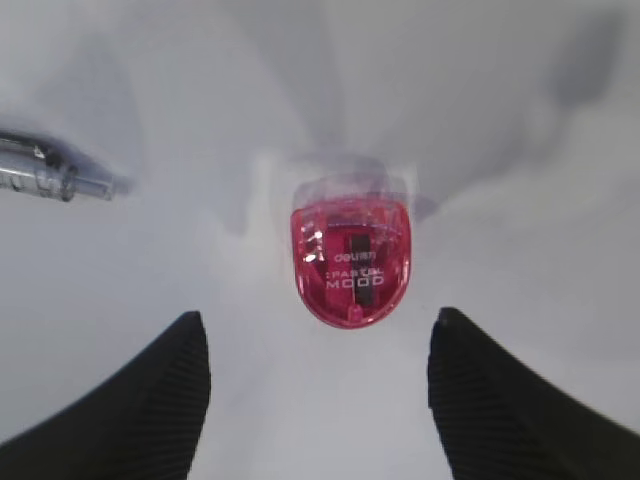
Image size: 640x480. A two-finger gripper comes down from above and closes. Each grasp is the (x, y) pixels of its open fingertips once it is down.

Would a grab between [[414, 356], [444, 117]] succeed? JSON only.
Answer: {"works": false, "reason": "slips"}

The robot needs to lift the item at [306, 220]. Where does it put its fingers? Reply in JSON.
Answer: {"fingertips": [[258, 259], [437, 246]]}

